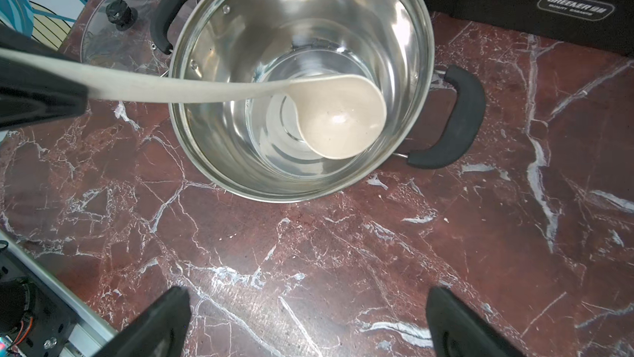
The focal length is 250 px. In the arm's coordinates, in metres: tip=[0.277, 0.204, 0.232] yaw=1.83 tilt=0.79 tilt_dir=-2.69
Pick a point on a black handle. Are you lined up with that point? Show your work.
Black handle: at (452, 145)
Spot straight below the gripper: (341, 261)
Offset right in the picture ≈ 0.093 m
Offset up in the picture ≈ 0.084 m
Picture right, in the arm's axes = (cos(yaw), sin(yaw)) = (cos(1.83), sin(1.83)) = (-0.256, 0.967)
Picture up, in the arm's axes = (-sin(yaw), cos(yaw)) = (-0.967, -0.256)
Move = offset right × picture right + offset up × picture up = 0.093 × (-0.256, 0.967) + 0.084 × (-0.967, -0.256) = (-0.105, 0.068) m
Goal = tip + move = (0.277, 0.204) + (-0.105, 0.068) = (0.172, 0.272) m
Length of the move = √((-0.105)² + 0.068²) = 0.125 m
Lined up (within 0.02 m)? 0.125 ≥ 0.02, so no
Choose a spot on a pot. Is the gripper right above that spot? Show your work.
Pot: at (317, 8)
Spot straight below the gripper: (341, 261)
Offset right in the picture ≈ -0.015 m
Offset up in the picture ≈ 0.273 m
Picture right, in the arm's axes = (cos(yaw), sin(yaw)) = (cos(1.83), sin(1.83)) = (-0.256, 0.967)
Picture up, in the arm's axes = (-sin(yaw), cos(yaw)) = (-0.967, -0.256)
Move = offset right × picture right + offset up × picture up = -0.015 × (-0.256, 0.967) + 0.273 × (-0.967, -0.256) = (-0.260, -0.084) m
Goal = tip + move = (0.277, 0.204) + (-0.260, -0.084) = (0.017, 0.120) m
Length of the move = √((-0.260)² + (-0.084)²) = 0.273 m
Lined up (within 0.02 m)? 0.273 ≥ 0.02, so no
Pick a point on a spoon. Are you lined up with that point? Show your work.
Spoon: at (339, 103)
Spot straight below the gripper: (341, 261)
Offset right in the picture ≈ 0.010 m
Offset up in the picture ≈ 0.134 m
Picture right, in the arm's axes = (cos(yaw), sin(yaw)) = (cos(1.83), sin(1.83)) = (-0.256, 0.967)
Picture up, in the arm's axes = (-sin(yaw), cos(yaw)) = (-0.967, -0.256)
Move = offset right × picture right + offset up × picture up = 0.010 × (-0.256, 0.967) + 0.134 × (-0.967, -0.256) = (-0.132, -0.025) m
Goal = tip + move = (0.277, 0.204) + (-0.132, -0.025) = (0.145, 0.179) m
Length of the move = √((-0.132)² + (-0.025)²) = 0.134 m
Lined up (within 0.02 m)? 0.134 ≥ 0.02, so no
